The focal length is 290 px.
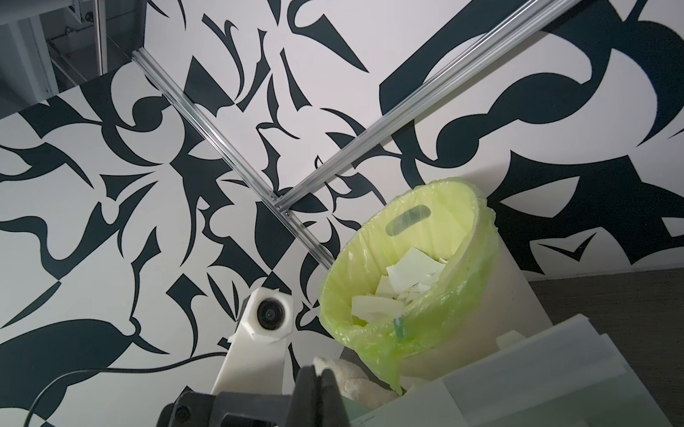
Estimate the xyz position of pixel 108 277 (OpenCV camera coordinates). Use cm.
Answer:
(-50.2, 12.9, 59.8)

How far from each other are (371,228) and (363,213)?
211mm

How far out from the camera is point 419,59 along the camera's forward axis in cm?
46.2

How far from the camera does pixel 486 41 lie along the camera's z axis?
394mm

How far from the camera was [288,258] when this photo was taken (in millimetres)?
868

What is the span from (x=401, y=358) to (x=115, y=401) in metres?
0.612

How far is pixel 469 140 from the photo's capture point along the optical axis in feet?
1.681

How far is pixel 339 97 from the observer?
566 millimetres

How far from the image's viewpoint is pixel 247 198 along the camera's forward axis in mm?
835

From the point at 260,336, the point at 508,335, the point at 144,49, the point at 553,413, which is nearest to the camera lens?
the point at 260,336

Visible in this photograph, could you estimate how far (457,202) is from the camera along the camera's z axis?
450 mm

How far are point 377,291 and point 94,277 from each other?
1.926ft

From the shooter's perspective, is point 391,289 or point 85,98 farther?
point 85,98

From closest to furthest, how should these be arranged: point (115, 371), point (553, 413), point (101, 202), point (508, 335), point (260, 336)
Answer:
point (260, 336), point (553, 413), point (508, 335), point (115, 371), point (101, 202)

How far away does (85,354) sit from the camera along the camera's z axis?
0.546 metres

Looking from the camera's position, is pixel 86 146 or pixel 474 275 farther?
pixel 86 146

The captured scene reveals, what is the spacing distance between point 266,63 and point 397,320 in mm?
532

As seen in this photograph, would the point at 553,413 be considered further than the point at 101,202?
No

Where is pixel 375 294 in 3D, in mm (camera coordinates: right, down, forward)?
(59, 137, 527)

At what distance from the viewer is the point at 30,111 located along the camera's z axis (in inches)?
23.11

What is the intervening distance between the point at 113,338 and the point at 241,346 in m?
0.586

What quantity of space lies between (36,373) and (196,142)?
22.12 inches

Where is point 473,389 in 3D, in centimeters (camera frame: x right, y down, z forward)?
(10.6, 13.3, 24.1)
